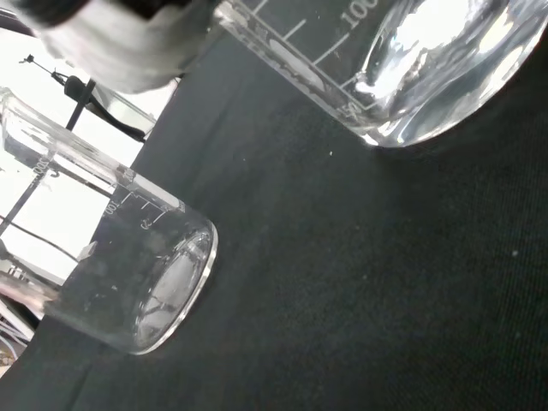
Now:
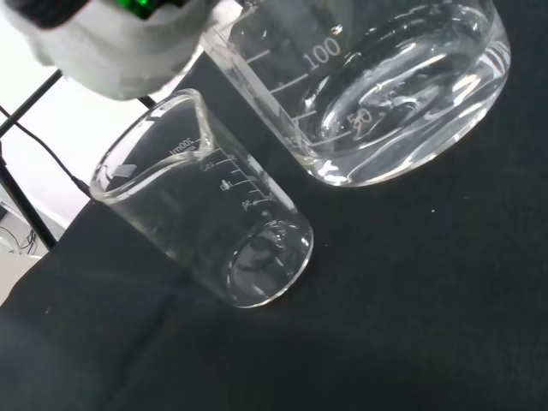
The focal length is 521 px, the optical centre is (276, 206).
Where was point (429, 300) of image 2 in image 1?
[324, 260]
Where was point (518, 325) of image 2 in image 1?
[427, 248]
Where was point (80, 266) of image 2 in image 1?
[35, 360]
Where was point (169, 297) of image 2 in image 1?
[90, 365]
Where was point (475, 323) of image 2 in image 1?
[375, 267]
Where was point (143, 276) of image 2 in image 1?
[76, 349]
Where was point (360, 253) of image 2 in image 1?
[260, 236]
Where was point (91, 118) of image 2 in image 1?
hidden
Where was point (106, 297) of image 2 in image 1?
[45, 385]
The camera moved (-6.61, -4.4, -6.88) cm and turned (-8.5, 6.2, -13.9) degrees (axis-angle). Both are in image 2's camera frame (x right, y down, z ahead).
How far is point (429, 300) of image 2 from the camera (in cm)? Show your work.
Match in image 1: (324, 260)
Lens distortion: small
Corrected for the turn = (324, 260) rotated by (8.5, -6.2, 13.9) degrees = (263, 186)
Parallax in x = 263 - 429 = -166 px
Pixels from centre = 263 - 276 = -13 px
Depth = (focal length * move right - pixels from centre * move ahead) / parallax = (521 * (-6.61) - (-13) * (-6.88)) / (-166) = (-3443.81 - 89.44) / (-166) = -3533.25 / (-166) = 21.3 cm
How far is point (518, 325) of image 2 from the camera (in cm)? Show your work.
Match in image 1: (427, 248)
Lens distortion: small
Corrected for the turn = (427, 248) rotated by (8.5, -6.2, 13.9) degrees = (363, 199)
Parallax in x = 363 - 518 = -155 px
Pixels from centre = 363 - 276 = 87 px
Depth = (focal length * move right - pixels from centre * move ahead) / parallax = (521 * (-6.61) - 87 * (-6.88)) / (-155) = (-3443.81 - (-598.56)) / (-155) = -2845.25 / (-155) = 18.4 cm
